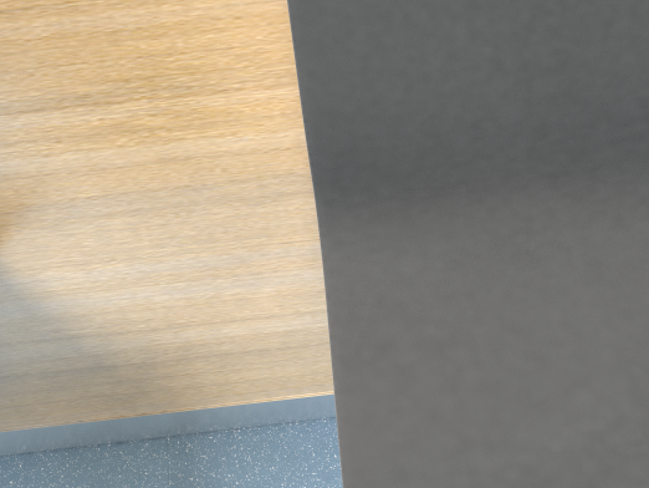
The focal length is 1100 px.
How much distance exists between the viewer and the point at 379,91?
50.9 inches

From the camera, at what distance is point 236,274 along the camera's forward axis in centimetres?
156

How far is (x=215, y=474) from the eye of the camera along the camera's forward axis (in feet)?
5.70

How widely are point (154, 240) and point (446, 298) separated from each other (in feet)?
1.33

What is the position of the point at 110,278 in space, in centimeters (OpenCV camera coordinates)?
(-30, 5, 156)

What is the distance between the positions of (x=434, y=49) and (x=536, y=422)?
46 centimetres

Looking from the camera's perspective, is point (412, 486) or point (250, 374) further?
point (250, 374)

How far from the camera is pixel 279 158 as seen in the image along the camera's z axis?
1437mm

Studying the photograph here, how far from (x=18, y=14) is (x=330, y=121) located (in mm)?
377

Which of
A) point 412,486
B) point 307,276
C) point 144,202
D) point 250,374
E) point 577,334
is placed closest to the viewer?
point 412,486

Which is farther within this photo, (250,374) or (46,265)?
(250,374)

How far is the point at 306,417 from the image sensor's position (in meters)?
1.76

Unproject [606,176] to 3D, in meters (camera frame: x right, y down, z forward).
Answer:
(0.37, -0.09, 1.43)

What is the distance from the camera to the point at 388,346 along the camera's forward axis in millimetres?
1393

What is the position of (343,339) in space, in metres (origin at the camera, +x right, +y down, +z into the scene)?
(0.02, 0.12, 1.41)

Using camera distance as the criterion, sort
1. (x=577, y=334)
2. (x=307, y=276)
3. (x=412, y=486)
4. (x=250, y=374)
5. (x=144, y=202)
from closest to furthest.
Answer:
(x=412, y=486), (x=577, y=334), (x=144, y=202), (x=307, y=276), (x=250, y=374)

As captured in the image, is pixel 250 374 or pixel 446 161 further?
pixel 250 374

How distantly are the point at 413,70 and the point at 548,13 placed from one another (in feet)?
0.55

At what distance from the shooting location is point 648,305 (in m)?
1.40

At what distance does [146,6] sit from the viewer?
4.23 feet

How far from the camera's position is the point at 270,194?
1.47 m

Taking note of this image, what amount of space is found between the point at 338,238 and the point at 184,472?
0.52m

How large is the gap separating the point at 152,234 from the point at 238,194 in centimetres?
13
